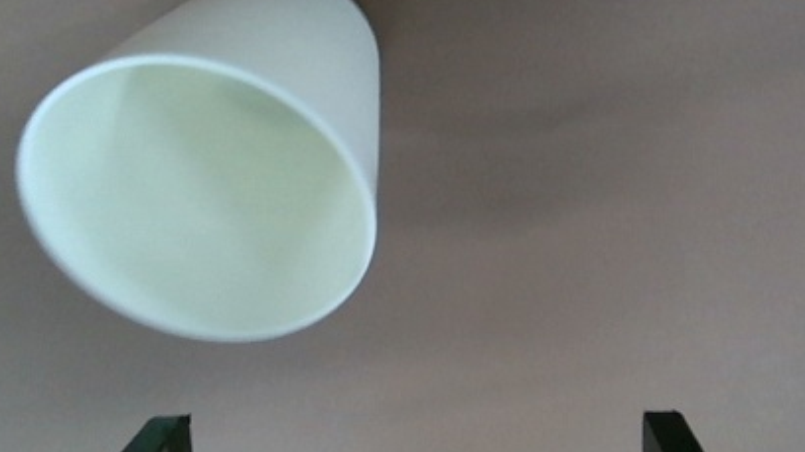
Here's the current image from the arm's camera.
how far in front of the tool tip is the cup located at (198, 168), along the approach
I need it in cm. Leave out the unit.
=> 5.9
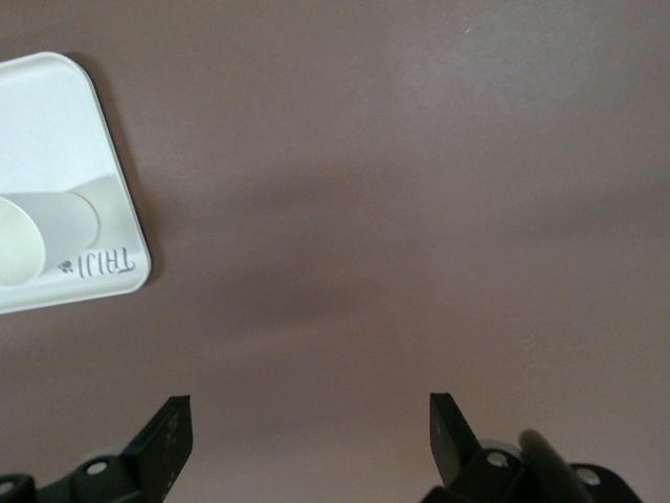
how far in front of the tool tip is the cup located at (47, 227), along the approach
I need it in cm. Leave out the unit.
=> 16.6
